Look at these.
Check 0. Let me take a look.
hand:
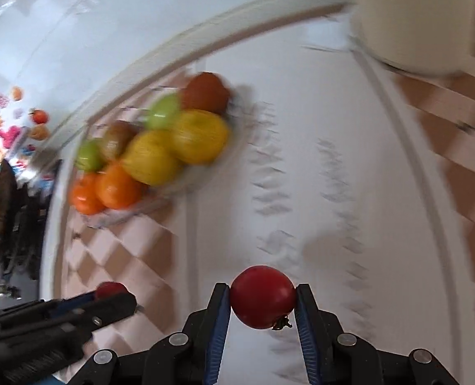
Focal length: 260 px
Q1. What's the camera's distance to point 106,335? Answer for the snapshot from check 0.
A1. 26.4 centimeters

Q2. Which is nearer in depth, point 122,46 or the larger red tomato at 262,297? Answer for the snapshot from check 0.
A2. the larger red tomato at 262,297

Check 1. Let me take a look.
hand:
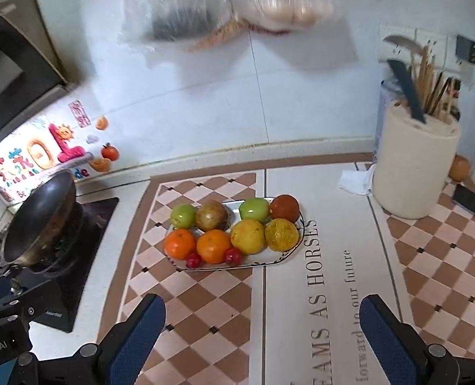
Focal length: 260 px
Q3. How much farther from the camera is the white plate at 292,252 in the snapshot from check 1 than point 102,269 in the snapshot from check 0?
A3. 14.2 centimeters

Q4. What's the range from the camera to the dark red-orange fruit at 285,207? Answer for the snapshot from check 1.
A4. 44.8 centimeters

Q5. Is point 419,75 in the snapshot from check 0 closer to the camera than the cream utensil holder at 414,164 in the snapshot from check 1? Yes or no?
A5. yes

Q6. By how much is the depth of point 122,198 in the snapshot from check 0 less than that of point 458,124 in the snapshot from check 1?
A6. 4.8 centimeters

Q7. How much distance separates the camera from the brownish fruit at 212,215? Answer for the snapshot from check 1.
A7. 47.7 centimeters

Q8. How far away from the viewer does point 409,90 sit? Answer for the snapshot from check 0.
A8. 21.4 centimeters

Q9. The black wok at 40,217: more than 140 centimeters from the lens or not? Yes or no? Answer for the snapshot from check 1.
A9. no

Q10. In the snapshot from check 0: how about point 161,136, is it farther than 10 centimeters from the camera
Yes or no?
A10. yes

